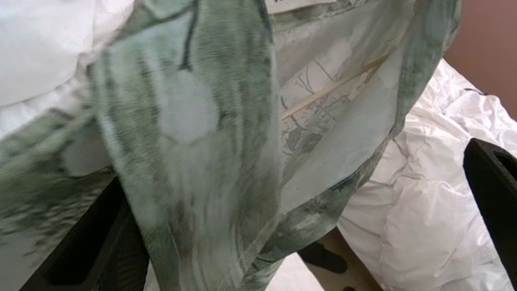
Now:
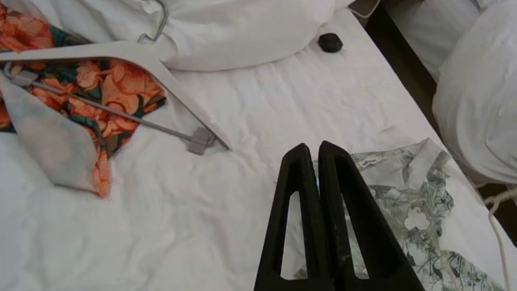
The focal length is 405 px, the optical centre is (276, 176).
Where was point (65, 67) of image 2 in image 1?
out of view
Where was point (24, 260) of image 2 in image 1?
out of view
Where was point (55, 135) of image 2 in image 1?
out of view
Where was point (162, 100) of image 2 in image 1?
out of view
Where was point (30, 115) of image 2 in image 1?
out of view
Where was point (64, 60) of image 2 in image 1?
out of view
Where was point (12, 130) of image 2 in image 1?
out of view
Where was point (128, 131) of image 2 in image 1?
out of view
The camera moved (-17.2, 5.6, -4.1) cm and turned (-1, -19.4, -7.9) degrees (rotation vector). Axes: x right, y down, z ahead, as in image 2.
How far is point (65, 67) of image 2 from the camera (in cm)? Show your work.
Same point in image 1: out of view, so can't triangulate
Estimated depth ≈ 72.0 cm
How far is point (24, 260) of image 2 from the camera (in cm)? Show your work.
Same point in image 1: out of view, so can't triangulate
Estimated depth ≈ 53.5 cm
